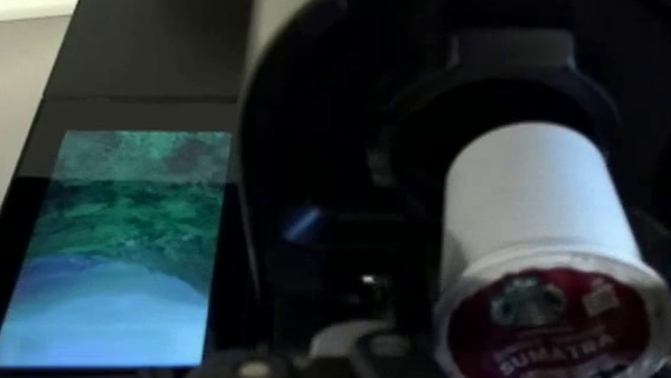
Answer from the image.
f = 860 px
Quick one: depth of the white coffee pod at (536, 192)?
6.2 inches.
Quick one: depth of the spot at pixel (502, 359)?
6.5 inches.
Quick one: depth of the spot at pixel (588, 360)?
6.5 inches.
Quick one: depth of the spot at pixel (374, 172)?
8.3 inches.
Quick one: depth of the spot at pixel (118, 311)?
9.8 inches.
